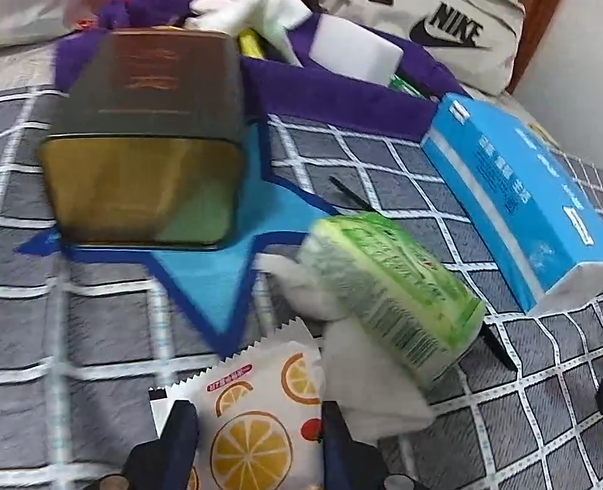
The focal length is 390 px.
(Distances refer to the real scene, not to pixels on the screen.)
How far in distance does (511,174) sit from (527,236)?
0.04 m

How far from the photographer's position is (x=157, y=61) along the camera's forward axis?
159 millimetres

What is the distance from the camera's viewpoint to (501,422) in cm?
15.3

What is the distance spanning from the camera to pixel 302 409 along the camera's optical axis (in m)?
0.11

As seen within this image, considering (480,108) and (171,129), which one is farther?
(480,108)

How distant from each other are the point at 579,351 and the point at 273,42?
1.008ft

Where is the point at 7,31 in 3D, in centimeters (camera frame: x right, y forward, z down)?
(-26.4, 25.1, -22.5)

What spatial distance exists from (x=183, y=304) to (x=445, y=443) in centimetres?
12.5

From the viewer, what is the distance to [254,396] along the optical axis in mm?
114

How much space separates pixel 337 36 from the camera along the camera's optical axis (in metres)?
0.32

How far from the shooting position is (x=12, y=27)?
0.25m

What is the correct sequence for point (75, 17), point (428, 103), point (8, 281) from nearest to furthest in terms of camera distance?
point (8, 281)
point (428, 103)
point (75, 17)

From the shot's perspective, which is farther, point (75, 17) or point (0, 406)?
point (75, 17)

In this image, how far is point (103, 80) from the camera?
5.54 inches

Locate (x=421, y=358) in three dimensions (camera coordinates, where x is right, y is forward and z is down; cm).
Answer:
(4.5, 13.2, 3.9)

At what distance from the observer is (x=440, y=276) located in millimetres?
163

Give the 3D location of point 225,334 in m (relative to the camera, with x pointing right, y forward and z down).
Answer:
(-0.030, 0.146, 0.034)

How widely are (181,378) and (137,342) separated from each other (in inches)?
0.89

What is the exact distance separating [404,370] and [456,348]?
0.02m

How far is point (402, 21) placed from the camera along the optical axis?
420mm

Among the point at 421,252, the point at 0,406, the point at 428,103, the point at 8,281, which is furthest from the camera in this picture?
the point at 428,103

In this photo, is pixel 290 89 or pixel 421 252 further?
pixel 290 89

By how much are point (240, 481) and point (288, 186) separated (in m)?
0.15
